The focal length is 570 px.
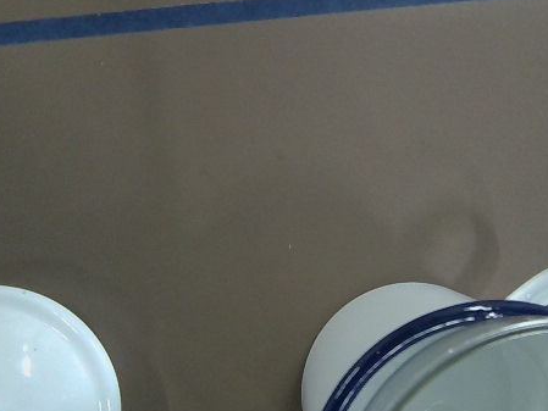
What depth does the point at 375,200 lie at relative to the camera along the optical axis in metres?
0.252

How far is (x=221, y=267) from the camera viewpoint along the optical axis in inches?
9.91

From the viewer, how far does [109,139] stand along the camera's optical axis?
251mm

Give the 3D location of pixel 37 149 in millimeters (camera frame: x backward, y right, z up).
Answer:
(-251, -102, 24)

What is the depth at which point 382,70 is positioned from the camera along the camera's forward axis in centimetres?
25.2

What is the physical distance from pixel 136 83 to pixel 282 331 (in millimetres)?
127

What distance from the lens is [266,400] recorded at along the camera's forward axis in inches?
9.91

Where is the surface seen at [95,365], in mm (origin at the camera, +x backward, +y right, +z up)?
(-238, -74, -67)

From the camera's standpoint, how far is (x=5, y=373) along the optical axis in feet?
0.746

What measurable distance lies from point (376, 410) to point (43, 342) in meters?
0.140

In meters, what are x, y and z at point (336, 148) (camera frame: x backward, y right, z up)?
(-0.252, 0.028, 0.026)

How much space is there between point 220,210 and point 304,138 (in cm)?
4.9

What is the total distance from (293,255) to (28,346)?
115 mm

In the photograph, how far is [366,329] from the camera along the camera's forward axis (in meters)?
0.230

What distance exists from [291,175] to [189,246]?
5.5 cm

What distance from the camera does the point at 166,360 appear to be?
0.252 metres

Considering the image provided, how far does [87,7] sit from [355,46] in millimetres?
118

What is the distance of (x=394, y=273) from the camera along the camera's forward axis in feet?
0.828
